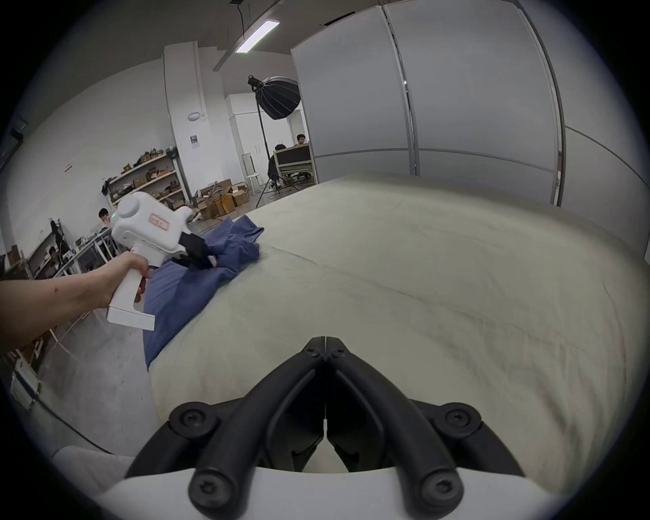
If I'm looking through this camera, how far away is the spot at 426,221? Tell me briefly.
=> Around 384 mm.
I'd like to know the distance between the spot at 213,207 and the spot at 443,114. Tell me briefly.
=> Roughly 3494 mm.
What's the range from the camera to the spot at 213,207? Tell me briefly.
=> 2996 mm.
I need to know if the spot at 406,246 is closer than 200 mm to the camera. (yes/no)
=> No
